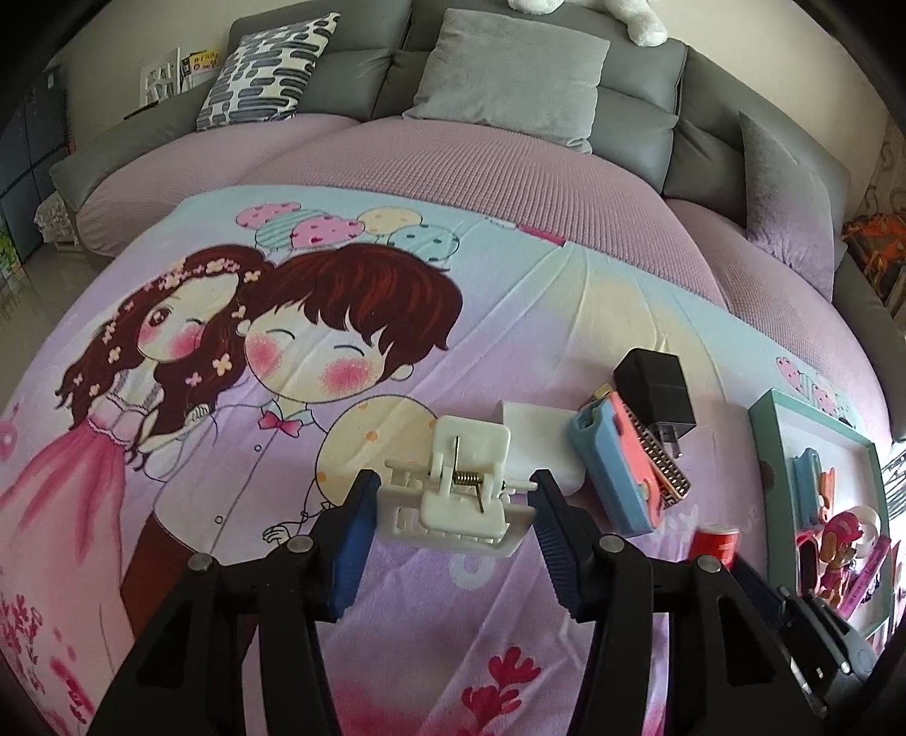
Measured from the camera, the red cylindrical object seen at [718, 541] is 107 mm away.
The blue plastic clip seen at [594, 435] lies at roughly 138 mm from the camera.
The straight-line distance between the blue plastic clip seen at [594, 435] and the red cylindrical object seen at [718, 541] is 79 mm.
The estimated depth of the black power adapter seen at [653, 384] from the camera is 180 mm.
